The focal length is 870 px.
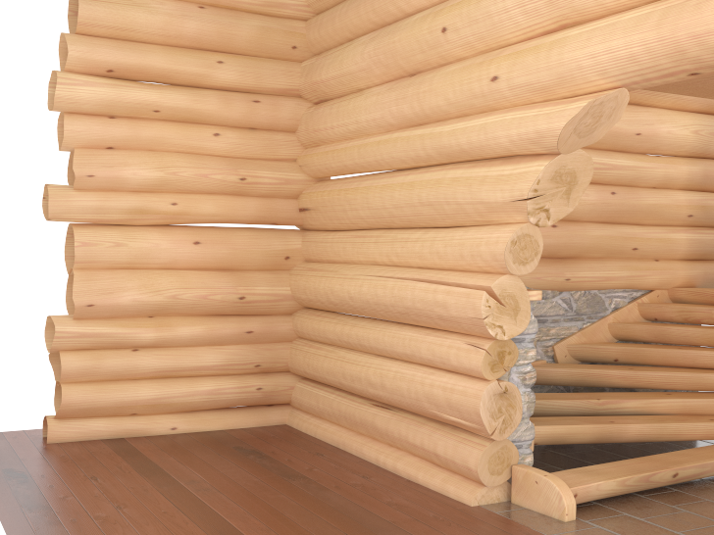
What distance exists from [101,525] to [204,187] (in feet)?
12.1

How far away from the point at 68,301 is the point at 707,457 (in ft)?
18.6

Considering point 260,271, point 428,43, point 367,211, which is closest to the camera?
point 428,43

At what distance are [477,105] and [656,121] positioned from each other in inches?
117

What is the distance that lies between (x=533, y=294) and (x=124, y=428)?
157 inches

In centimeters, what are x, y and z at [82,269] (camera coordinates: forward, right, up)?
(778, -248, -2)

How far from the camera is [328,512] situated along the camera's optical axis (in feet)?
19.1

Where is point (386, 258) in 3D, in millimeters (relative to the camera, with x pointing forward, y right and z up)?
(7354, 250, 77)

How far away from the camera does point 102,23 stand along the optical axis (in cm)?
765

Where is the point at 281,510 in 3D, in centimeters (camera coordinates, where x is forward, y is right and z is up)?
(585, -51, -165)

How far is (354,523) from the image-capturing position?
18.4 ft

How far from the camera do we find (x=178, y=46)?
8.11 meters

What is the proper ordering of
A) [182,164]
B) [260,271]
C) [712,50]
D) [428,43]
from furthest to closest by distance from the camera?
1. [260,271]
2. [182,164]
3. [428,43]
4. [712,50]

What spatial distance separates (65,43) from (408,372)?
167 inches

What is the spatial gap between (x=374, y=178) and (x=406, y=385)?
1.86 m

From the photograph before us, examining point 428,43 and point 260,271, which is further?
point 260,271

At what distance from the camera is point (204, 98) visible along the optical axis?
8.07 m

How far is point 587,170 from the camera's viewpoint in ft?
19.3

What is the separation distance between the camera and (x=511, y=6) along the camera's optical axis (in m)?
5.81

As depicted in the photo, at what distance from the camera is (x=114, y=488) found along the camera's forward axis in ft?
20.6

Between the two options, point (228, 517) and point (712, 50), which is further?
point (228, 517)

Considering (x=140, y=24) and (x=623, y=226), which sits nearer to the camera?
(x=140, y=24)

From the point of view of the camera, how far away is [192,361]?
8.23m
